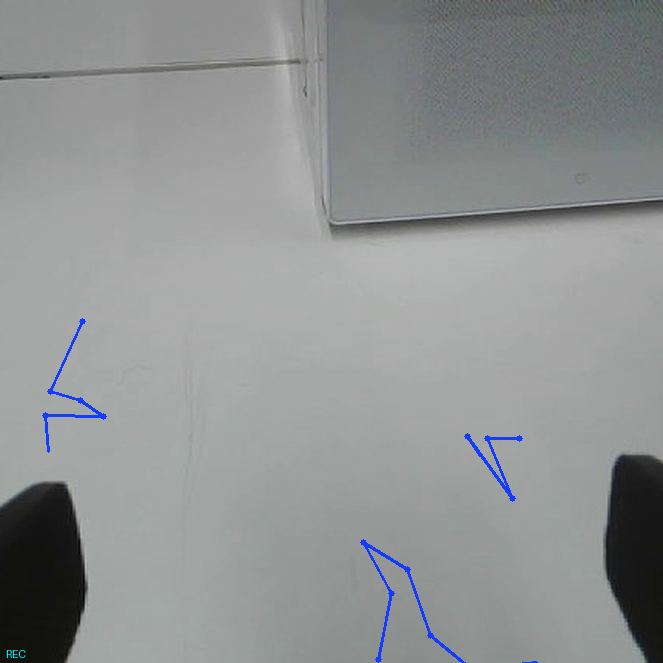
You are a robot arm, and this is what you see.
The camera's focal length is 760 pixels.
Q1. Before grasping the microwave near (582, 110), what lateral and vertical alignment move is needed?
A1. right 0.155 metres, up 0.034 metres

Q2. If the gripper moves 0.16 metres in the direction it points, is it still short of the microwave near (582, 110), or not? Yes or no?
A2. yes

